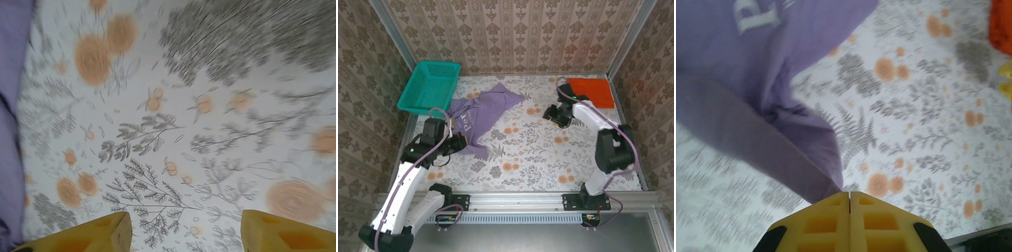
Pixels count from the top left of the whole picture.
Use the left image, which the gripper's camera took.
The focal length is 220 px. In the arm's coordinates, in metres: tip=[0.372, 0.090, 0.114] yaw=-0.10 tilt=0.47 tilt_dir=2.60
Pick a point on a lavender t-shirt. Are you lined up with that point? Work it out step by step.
Lavender t-shirt: pixel (8, 114)
Spot straight below the gripper: (235, 152)
Gap right in the picture ≈ -0.287 m
Gap up in the picture ≈ 0.020 m
Picture right, in the arm's axes = (cos(yaw), sin(yaw)) = (cos(-0.10), sin(-0.10)) = (0.995, -0.100)
Picture up, in the arm's axes = (-sin(yaw), cos(yaw)) = (0.100, 0.995)
Move = gap right × picture right + gap up × picture up = -0.287 × (0.995, -0.100) + 0.020 × (0.100, 0.995) = (-0.284, 0.049) m
Goal = tip + move = (0.372, 0.090) + (-0.284, 0.049) = (0.088, 0.139) m
Distance to move = √((-0.284)² + 0.049²) = 0.288 m
Lined up (within 0.02 m)? 0.288 ≥ 0.02, so no
